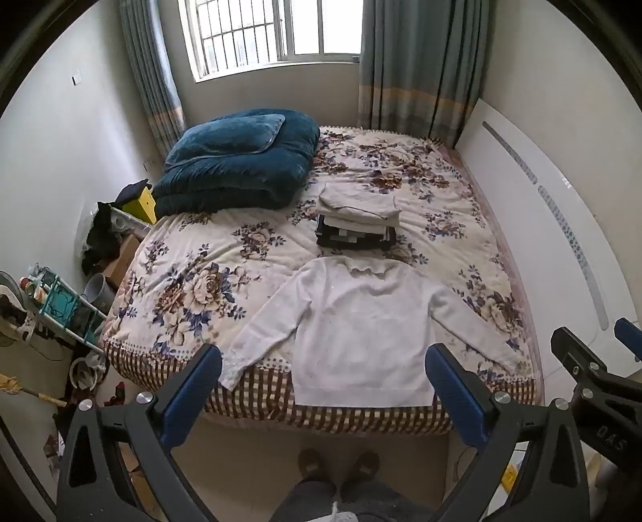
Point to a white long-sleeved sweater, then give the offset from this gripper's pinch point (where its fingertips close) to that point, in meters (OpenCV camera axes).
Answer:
[357,325], offset (0.133, 0.141, 0.669)

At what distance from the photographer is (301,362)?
0.713 m

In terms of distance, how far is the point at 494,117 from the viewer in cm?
94.8

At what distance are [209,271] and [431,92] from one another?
173.5 centimetres

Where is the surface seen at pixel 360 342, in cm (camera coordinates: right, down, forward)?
(14.1, 22.7, 76.5)

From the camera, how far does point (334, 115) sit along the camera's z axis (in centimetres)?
159.0

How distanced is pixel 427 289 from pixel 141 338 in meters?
1.115

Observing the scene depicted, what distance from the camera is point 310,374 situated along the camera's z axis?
69.1 centimetres

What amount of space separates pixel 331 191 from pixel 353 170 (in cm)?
37.2

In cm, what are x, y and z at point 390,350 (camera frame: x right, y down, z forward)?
(23.5, 25.1, 74.3)

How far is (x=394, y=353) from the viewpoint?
736mm

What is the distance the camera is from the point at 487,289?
32.89 inches

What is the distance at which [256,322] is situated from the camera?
2.641ft

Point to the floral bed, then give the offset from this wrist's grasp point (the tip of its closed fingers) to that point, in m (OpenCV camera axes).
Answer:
[192,256], offset (-0.534, -0.103, 0.818)

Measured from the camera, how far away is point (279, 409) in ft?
2.074

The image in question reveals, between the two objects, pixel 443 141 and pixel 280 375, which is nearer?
pixel 280 375

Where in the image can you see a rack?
(65, 305)

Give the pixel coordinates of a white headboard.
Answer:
(542,224)

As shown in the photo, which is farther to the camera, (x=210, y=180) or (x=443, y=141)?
(x=443, y=141)

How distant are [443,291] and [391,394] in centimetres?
42.8

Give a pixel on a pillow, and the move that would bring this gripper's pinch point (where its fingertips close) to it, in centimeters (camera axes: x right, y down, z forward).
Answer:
(236, 160), offset (-36.1, -53.4, 83.6)

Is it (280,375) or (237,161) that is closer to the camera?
(280,375)
